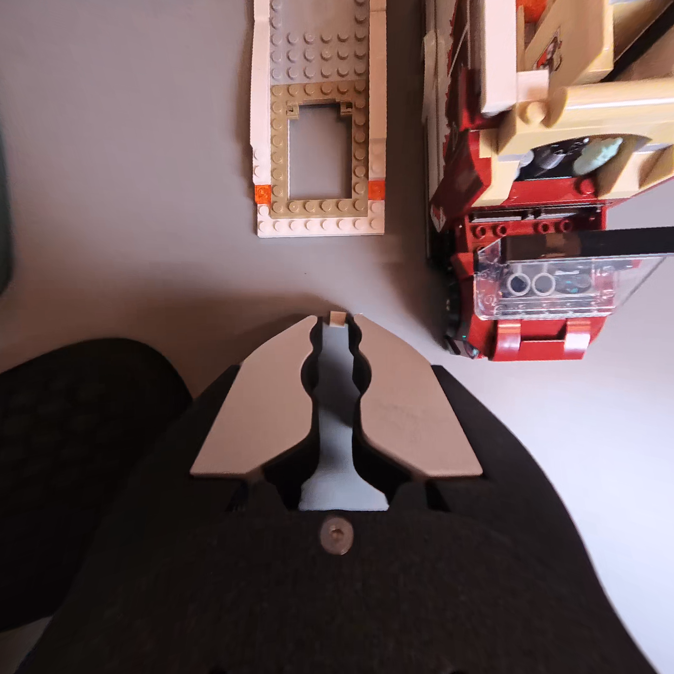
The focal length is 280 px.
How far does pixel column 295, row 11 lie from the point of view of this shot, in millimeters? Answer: 138 millimeters.
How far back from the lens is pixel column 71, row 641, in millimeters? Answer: 41 millimeters.
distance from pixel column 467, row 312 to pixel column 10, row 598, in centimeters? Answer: 26.1 centimeters.
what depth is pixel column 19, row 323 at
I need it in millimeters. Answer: 160 millimeters.
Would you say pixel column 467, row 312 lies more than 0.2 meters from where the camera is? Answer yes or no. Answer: No.
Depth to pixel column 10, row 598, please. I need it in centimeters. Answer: 14.4 centimeters.
